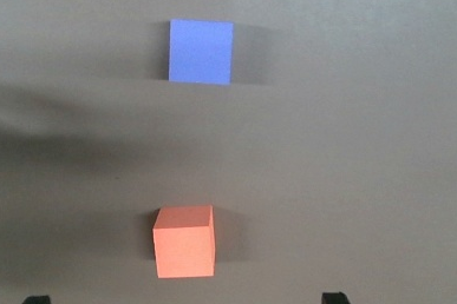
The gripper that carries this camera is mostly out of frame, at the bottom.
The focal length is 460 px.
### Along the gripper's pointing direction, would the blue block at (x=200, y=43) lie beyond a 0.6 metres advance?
No

